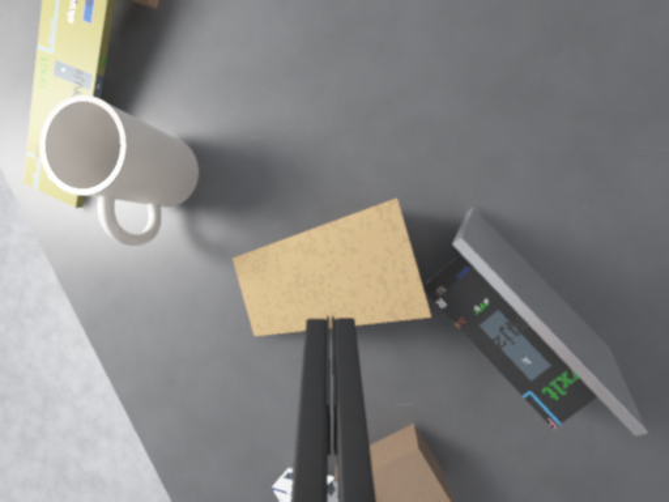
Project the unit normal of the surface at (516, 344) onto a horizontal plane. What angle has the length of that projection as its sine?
Around 0 degrees

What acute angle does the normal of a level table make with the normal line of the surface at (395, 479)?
Around 0 degrees

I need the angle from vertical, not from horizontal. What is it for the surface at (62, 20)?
Around 80 degrees

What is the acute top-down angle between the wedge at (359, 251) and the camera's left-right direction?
Around 16 degrees

